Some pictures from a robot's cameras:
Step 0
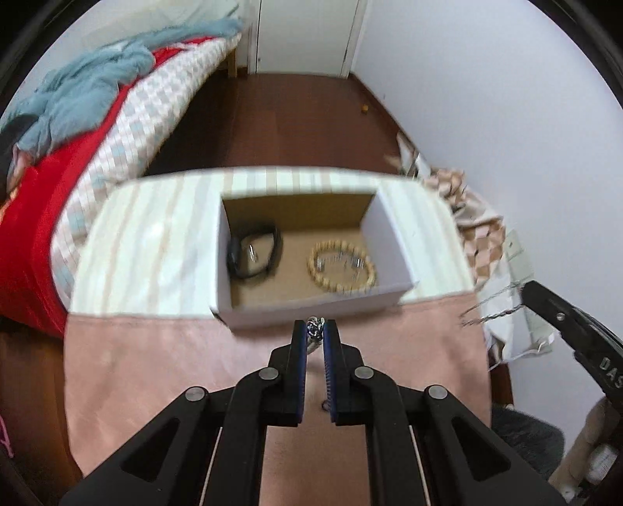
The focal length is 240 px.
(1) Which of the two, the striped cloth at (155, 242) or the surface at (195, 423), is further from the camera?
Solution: Looks like the striped cloth at (155, 242).
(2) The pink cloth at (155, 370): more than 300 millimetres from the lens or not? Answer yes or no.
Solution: No.
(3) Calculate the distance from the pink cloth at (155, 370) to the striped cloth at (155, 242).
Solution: I get 157 millimetres.
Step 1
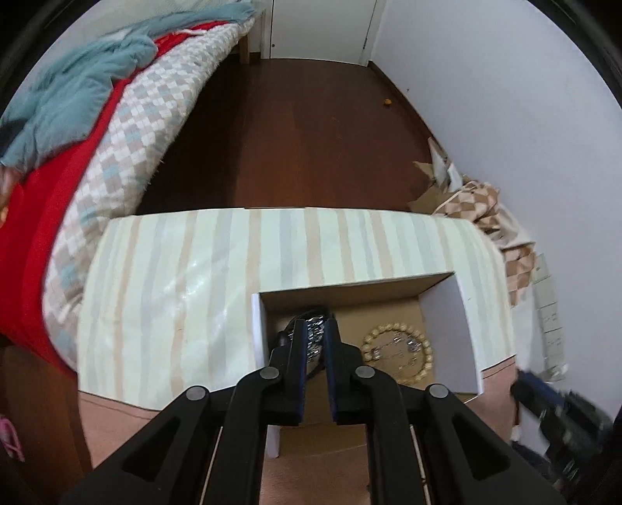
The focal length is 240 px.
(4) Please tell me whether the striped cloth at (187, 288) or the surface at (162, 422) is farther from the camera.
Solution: the striped cloth at (187, 288)
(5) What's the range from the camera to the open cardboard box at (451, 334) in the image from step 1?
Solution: It's roughly 191 millimetres from the lens.
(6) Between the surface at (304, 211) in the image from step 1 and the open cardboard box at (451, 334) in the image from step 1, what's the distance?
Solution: ~207 millimetres
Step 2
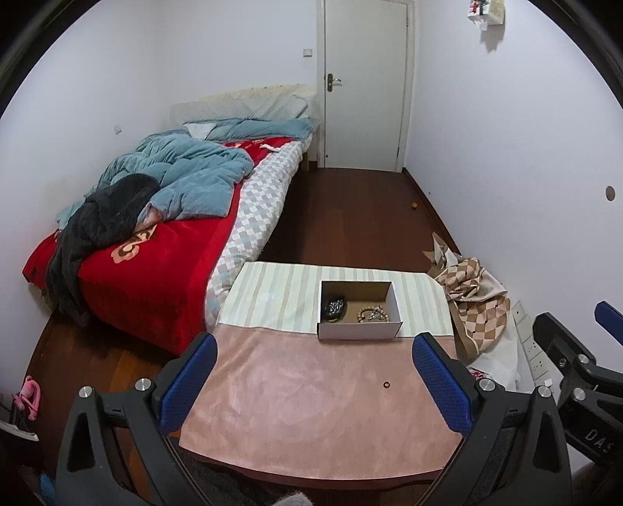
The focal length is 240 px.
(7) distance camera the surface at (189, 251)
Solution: The camera is 642 millimetres from the surface at (189, 251).
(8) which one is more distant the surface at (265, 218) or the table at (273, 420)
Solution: The more distant is the surface at (265, 218).
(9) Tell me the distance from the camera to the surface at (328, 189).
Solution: 2021 millimetres.
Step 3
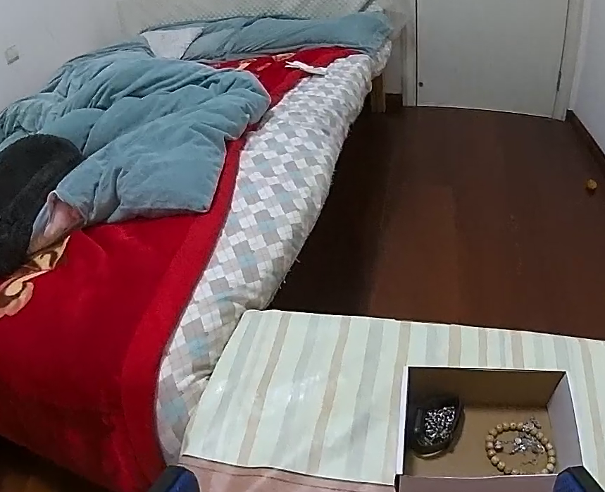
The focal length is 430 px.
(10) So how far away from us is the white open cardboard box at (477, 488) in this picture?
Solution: Around 316 millimetres.
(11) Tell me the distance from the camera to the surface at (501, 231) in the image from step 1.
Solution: Around 591 millimetres.
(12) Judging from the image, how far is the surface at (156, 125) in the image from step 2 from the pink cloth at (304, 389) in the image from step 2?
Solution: It's about 2846 millimetres.
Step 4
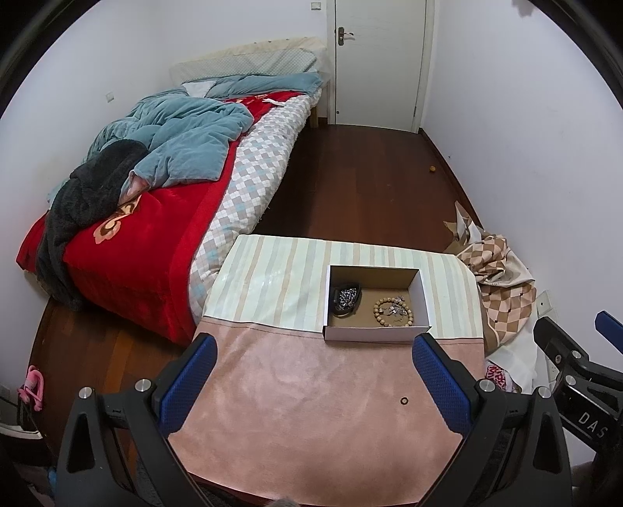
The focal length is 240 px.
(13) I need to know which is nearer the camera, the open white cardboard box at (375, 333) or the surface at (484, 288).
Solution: The open white cardboard box at (375, 333).
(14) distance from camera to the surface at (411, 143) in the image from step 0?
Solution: Around 1157 millimetres.
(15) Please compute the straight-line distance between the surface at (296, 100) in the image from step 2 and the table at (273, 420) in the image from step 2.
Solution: They're about 2299 millimetres apart.
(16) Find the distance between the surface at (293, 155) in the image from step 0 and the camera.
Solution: About 1026 millimetres.
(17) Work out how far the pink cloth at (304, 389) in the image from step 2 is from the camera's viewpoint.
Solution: Depth: 425 millimetres.
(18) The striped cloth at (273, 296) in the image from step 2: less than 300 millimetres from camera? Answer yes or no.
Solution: No.
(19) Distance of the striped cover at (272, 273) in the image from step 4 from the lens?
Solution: The camera is 497 millimetres from the striped cover at (272, 273) in the image from step 4.
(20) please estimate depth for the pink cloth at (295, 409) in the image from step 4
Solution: It's 336 millimetres away.
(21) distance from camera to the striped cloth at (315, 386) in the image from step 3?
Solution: 481 millimetres, roughly.
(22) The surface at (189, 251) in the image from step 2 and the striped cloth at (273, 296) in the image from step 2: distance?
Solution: Approximately 295 millimetres.
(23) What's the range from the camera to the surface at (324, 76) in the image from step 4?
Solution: 1568 millimetres, roughly.
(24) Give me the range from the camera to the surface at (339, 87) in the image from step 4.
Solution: The surface at (339, 87) in the image from step 4 sits about 1748 millimetres away.
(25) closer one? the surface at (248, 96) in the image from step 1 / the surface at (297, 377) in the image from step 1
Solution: It's the surface at (297, 377) in the image from step 1.
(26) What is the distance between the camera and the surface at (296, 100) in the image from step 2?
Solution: Depth: 1807 millimetres.
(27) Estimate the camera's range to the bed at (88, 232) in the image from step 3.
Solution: 768 millimetres, roughly.
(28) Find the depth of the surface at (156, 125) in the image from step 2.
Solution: 1861 millimetres or so.
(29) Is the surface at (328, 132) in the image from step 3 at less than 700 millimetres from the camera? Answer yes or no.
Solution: No.
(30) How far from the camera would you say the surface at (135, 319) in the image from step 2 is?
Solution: 630 millimetres.
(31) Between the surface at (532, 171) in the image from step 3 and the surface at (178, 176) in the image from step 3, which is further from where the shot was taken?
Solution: The surface at (532, 171) in the image from step 3 is further.
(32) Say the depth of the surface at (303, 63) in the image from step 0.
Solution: The surface at (303, 63) in the image from step 0 sits about 1576 millimetres away.
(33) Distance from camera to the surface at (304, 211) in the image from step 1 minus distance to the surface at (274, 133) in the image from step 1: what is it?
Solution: Roughly -691 millimetres.
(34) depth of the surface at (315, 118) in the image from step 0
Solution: About 1228 millimetres.
